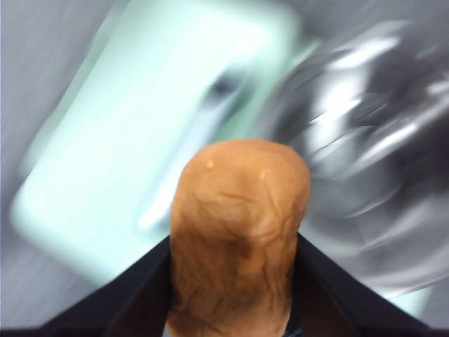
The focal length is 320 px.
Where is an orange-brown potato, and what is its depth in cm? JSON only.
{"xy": [239, 205], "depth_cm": 9.0}
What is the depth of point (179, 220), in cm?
9.9
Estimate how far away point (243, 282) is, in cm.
8.9
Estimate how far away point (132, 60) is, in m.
0.289
